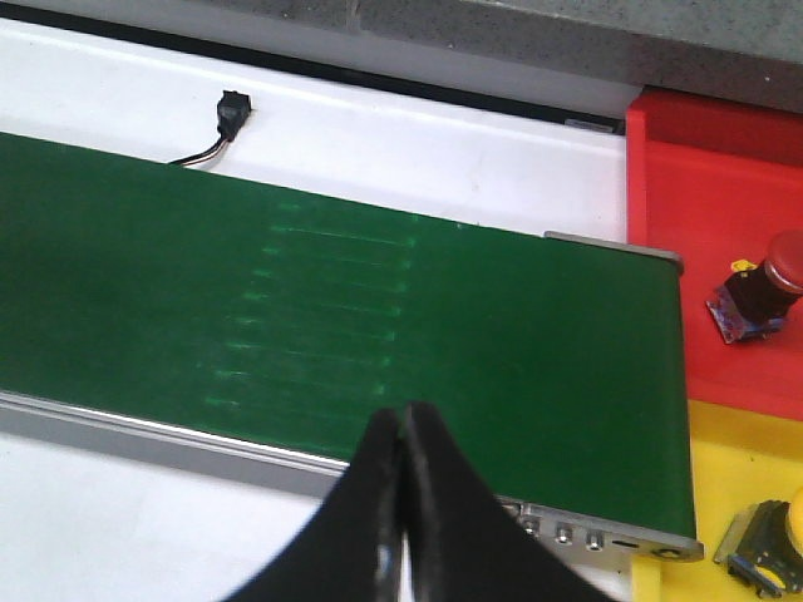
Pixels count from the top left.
In this image, how far are the gripper's fingertips from the red plastic tray at column 703, row 213?
[1] 89 mm
[2] 192 mm
[3] 414 mm
[4] 894 mm
[3] 414 mm
camera image wise should i go up or down to be aiming at the yellow-capped button at column 772, row 546
[1] down
[2] up
[1] down
How far is the fingertip position from the yellow plastic tray at column 740, row 453?
[1] 317 mm
[2] 148 mm
[1] 317 mm
What is the lateral distance, with direction, from the gripper tips to the yellow-capped button at column 772, row 546?
[1] right 174 mm
[2] left 174 mm
[1] right 174 mm
gripper pushed 100 mm where it points... still short of the yellow-capped button at column 772, row 546?
[1] No
[2] Yes
[2] Yes
